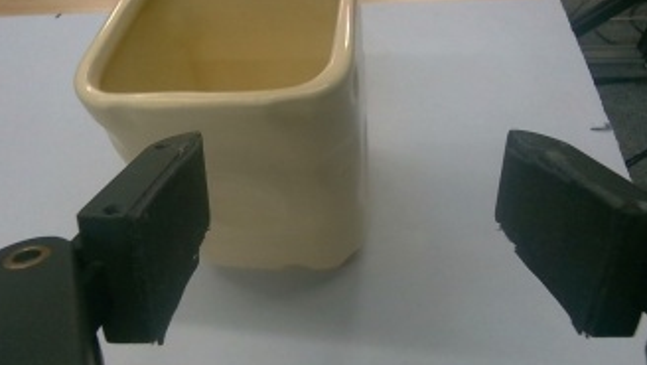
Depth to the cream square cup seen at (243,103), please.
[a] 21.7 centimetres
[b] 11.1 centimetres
[b] 11.1 centimetres
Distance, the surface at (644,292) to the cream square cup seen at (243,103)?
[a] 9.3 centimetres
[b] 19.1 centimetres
[a] 9.3 centimetres
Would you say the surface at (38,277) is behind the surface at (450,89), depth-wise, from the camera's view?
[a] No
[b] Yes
[a] No
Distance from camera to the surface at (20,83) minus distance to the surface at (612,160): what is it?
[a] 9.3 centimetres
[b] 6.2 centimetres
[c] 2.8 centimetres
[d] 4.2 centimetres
[a] 9.3 centimetres
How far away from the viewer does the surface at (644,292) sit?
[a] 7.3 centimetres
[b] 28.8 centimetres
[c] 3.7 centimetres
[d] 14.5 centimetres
[a] 7.3 centimetres
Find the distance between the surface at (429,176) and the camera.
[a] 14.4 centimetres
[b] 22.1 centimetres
[b] 22.1 centimetres
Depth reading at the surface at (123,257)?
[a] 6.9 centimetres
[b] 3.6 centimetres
[a] 6.9 centimetres
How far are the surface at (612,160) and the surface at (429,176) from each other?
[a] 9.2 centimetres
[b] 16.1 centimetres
[a] 9.2 centimetres
